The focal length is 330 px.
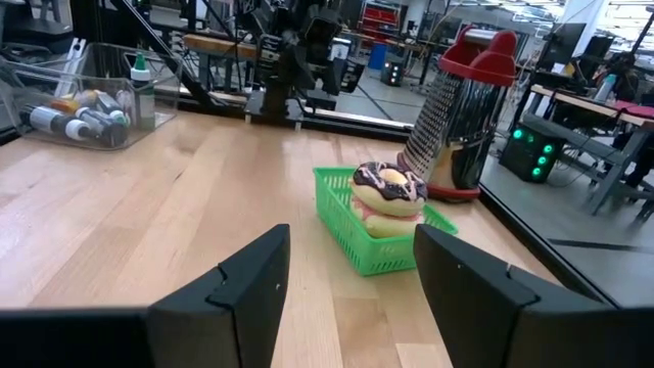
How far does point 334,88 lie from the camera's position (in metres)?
0.527

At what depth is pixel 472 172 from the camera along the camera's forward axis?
0.521m

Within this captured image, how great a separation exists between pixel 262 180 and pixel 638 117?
3245 millimetres

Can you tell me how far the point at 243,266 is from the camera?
75 mm

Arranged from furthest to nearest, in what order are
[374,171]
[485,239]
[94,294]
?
[485,239]
[374,171]
[94,294]

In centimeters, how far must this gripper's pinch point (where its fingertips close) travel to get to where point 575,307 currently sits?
6.2

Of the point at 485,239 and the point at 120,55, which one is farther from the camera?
the point at 120,55

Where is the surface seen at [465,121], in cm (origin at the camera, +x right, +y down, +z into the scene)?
(20.6, -8.9, 48.6)

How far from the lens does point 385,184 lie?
0.330 metres

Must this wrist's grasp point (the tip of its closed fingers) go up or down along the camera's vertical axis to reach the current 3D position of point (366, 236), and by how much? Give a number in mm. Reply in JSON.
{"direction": "down", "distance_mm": 34}

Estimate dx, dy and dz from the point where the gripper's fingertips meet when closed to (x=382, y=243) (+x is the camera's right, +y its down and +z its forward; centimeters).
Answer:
(4.4, 4.0, 20.5)

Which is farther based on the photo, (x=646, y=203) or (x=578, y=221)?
(x=646, y=203)

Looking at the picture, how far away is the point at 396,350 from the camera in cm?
26.5

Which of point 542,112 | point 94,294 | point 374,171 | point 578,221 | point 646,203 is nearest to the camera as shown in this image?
point 94,294

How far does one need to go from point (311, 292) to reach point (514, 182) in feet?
11.024

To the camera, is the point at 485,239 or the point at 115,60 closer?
the point at 485,239

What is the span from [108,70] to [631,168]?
3.910 m

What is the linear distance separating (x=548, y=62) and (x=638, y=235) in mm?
2005

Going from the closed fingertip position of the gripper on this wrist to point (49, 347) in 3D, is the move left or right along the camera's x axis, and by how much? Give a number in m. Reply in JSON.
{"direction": "left", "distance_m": 0.039}

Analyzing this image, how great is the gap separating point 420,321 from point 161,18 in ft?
7.442

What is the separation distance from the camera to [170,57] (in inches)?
24.84

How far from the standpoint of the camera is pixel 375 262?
1.085 ft

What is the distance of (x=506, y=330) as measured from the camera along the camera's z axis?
0.201 feet

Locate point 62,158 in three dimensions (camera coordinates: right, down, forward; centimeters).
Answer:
(-34.3, -3.0, 42.9)

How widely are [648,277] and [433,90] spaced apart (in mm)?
2525

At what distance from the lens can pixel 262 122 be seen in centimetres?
70.6

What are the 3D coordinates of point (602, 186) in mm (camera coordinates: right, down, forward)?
(2371, 41, 2812)
